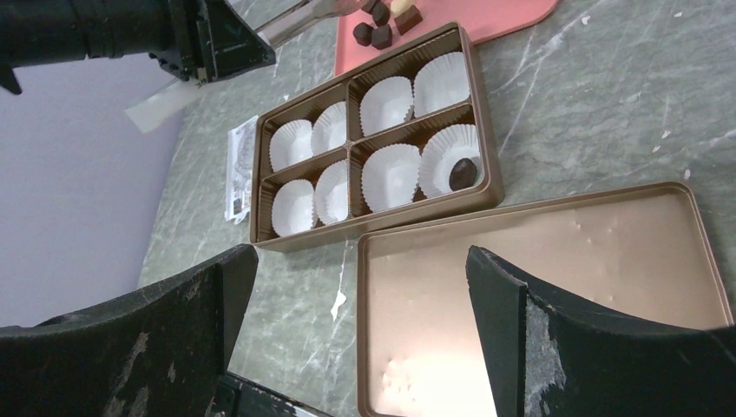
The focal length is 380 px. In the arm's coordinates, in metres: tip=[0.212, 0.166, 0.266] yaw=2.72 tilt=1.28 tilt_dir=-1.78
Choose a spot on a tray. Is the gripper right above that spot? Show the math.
Tray: pixel (402, 62)
Spot straight below the gripper: (525, 303)
Error right in the picture ≈ -0.099 m
Error up in the picture ≈ 0.286 m
Picture right, in the arm's axes = (cos(yaw), sin(yaw)) = (cos(2.72), sin(2.72)) = (-0.912, 0.409)
Picture up, in the arm's axes = (-sin(yaw), cos(yaw)) = (-0.409, -0.912)
Move = error right * picture right + error up * picture up = -0.099 * (-0.912, 0.409) + 0.286 * (-0.409, -0.912) = (-0.027, -0.301) m
Target = tip + move = (0.212, 0.166) + (-0.027, -0.301) = (0.185, -0.135) m
Length of the move = sqrt((-0.027)^2 + (-0.301)^2) = 0.302 m
Lined up (within 0.02 m)? 0.302 >= 0.02, so no
